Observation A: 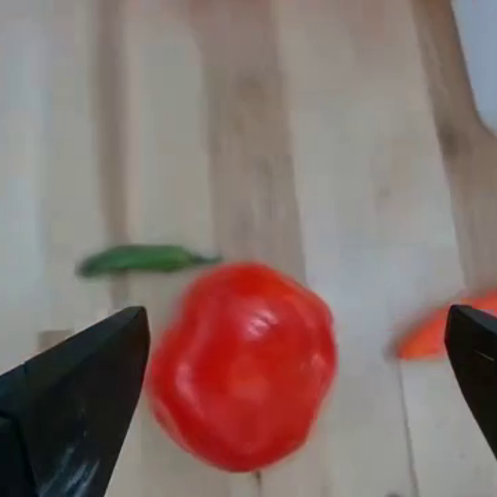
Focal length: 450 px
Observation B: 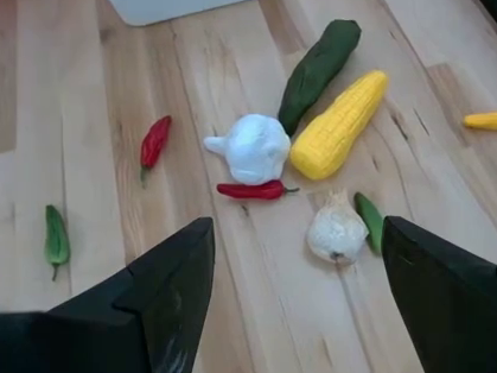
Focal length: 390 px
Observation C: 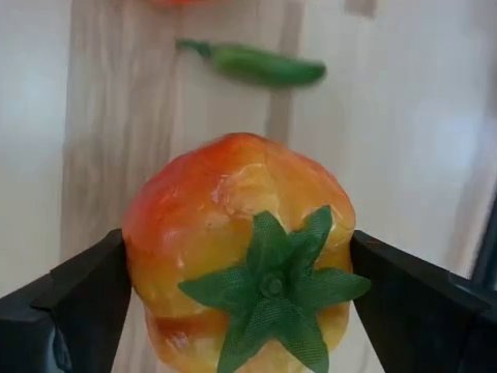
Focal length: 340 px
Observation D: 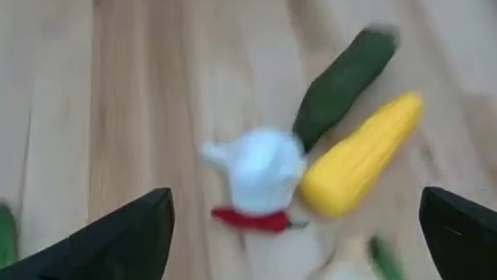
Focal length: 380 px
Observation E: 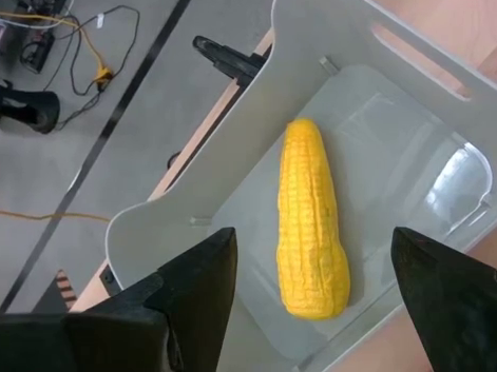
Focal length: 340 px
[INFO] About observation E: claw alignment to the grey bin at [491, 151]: 0.09 m to the right, 0.01 m up.
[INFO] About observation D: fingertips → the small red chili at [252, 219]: 0.15 m.
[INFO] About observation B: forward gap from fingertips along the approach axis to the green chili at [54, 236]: 0.17 m.
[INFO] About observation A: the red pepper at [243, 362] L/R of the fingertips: Left.
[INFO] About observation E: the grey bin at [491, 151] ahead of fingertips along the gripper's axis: 0.07 m.
